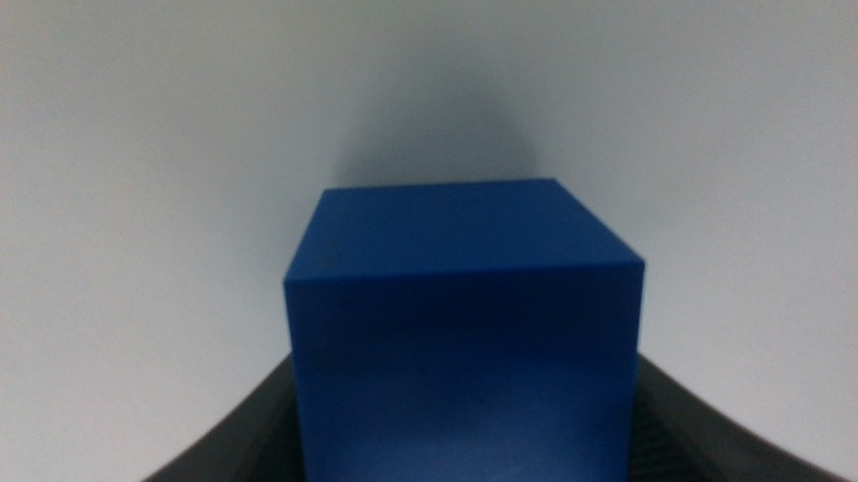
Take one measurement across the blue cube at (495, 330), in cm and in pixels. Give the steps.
Real size ≈ 5.5 cm
Opposite edges: (290, 330), (637, 330)
Size in the image = 637 − 290 = 347 px
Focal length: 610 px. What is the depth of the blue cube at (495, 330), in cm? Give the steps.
Depth = focal length × real size / size in the image = 610 × 5.5 / 347 = 9.7 cm
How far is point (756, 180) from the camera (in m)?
0.171
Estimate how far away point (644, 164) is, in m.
0.167
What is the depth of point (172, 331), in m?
0.180
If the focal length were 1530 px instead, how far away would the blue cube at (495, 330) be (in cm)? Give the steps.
Depth = focal length × real size / size in the image = 1530 × 5.5 / 347 = 24.3 cm
